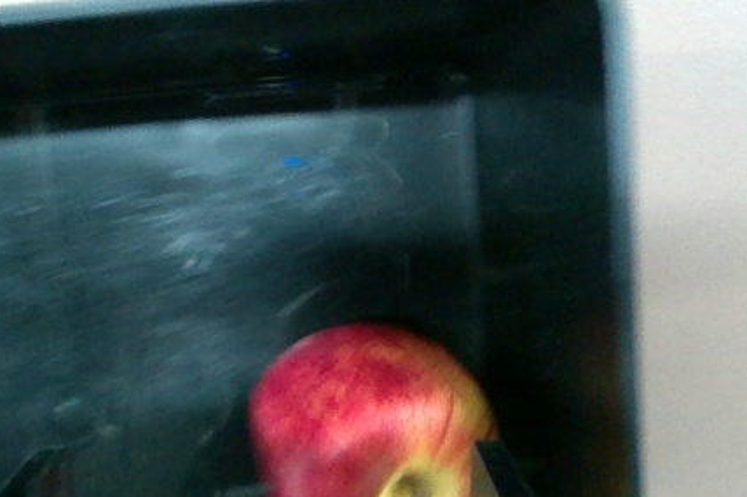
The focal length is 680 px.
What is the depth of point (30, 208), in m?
0.232
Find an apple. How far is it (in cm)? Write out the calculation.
Pixel: (369, 417)
Opposite edges: (267, 487), (495, 428)
Size in the image = √((495 - 267)² + (487 - 428)²) = 236 px
Real size ≈ 6.8 cm
Depth = focal length · real size / size in the image = 680 · 6.8 / 236 = 19.6 cm
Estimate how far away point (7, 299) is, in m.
0.236
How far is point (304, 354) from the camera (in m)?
0.208
